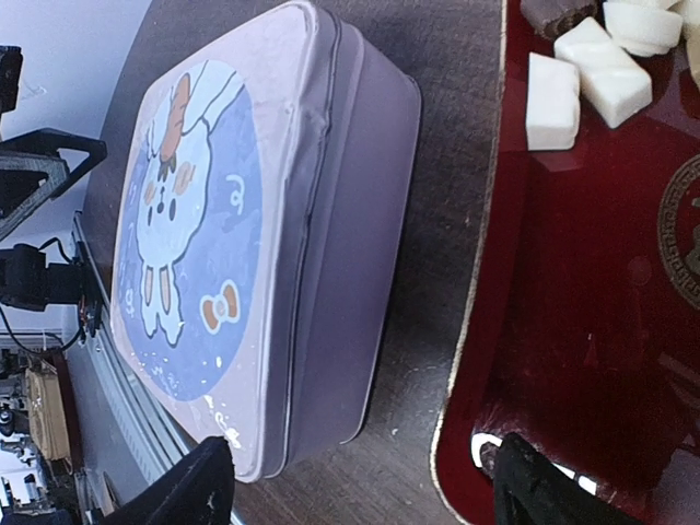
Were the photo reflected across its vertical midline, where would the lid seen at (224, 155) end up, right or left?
right
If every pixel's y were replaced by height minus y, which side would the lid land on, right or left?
left
